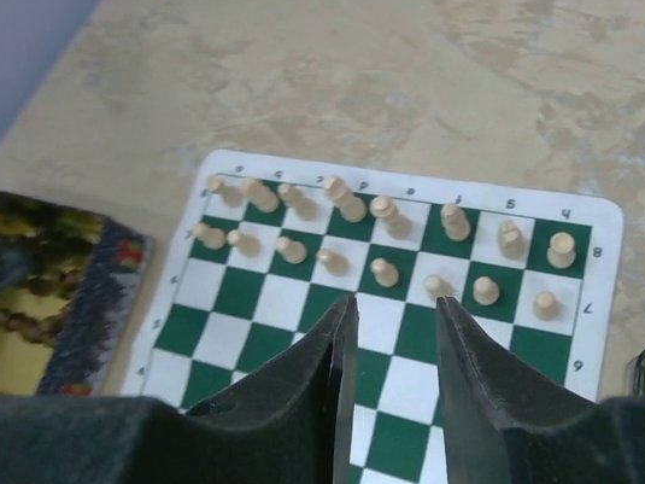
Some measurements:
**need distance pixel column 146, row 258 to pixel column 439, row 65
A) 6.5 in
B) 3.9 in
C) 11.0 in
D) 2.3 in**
C

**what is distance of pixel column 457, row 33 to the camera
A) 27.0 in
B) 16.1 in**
B

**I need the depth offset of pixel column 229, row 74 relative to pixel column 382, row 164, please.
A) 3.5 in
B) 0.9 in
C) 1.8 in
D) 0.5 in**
A

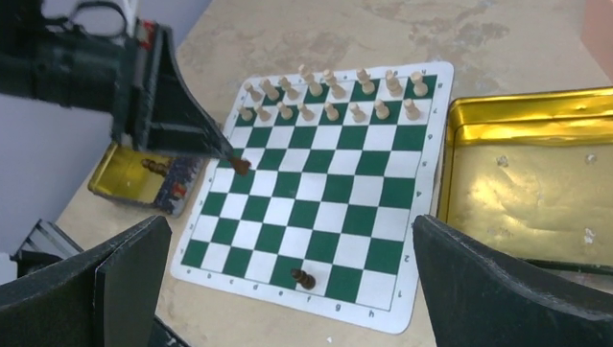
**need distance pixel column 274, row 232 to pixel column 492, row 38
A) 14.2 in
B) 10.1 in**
A

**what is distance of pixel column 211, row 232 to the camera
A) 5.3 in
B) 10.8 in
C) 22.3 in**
C

